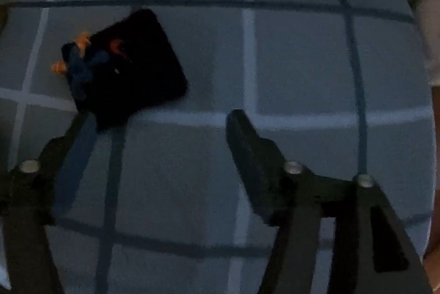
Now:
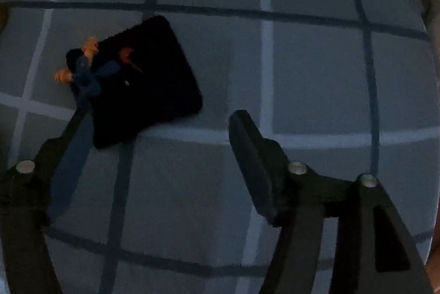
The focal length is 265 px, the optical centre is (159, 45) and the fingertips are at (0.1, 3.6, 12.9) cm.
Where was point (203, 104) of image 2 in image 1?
[189, 88]
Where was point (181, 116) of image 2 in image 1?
[169, 100]
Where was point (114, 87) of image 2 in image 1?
[105, 75]
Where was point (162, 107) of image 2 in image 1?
[150, 92]
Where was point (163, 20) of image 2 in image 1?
[150, 13]
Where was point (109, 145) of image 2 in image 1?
[102, 130]
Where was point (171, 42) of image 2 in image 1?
[158, 34]
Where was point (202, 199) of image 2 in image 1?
[192, 180]
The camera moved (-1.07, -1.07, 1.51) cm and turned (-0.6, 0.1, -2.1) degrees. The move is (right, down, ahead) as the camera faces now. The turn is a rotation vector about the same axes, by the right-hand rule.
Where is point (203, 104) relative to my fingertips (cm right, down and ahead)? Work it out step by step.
In image 1: (189, 88)
Lens distortion: small
Corrected for the turn = (189, 88) rotated by (0.6, -0.1, 2.1) degrees = (187, 86)
Disparity in y = 86 - 104 = -18 px
Pixels from centre = 86 - 45 = 41 px
Depth = (focal length * move down - pixels from centre * move ahead) / disparity = (265 * (-1.07) - 41 * 1.51) / (-18) = (-283.55 - 61.91) / (-18) = -345.46 / (-18) = 19.2 cm
Right of the camera = (x - centre x) * depth / focal length = (203 - 159) * 19.2 / 265 = 3.2 cm
Down from the camera = (y - centre y) * depth / focal length = (104 - 45) * 19.2 / 265 = 4.3 cm
Offset = (right, down, depth) - fingertips = (3.2, 4.3, 19.2) - (0.1, 3.6, 12.9) = (3.1, 0.7, 6.3) cm
Between the fingers? no
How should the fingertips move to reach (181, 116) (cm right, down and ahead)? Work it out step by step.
In image 1: (169, 100)
Lens distortion: small
Corrected for the turn = (169, 100) rotated by (0.6, -0.1, 2.1) degrees = (167, 97)
Disparity in y = 97 - 116 = -19 px
Pixels from centre = 97 - 45 = 52 px
Depth = (focal length * move down - pixels from centre * move ahead) / disparity = (265 * (-1.07) - 52 * 1.51) / (-19) = (-283.55 - 78.52) / (-19) = -362.07 / (-19) = 19.1 cm
Right of the camera = (x - centre x) * depth / focal length = (181 - 159) * 19.1 / 265 = 1.6 cm
Down from the camera = (y - centre y) * depth / focal length = (116 - 45) * 19.1 / 265 = 5.1 cm
Offset = (right, down, depth) - fingertips = (1.6, 5.1, 19.1) - (0.1, 3.6, 12.9) = (1.5, 1.5, 6.2) cm
Between the fingers? no
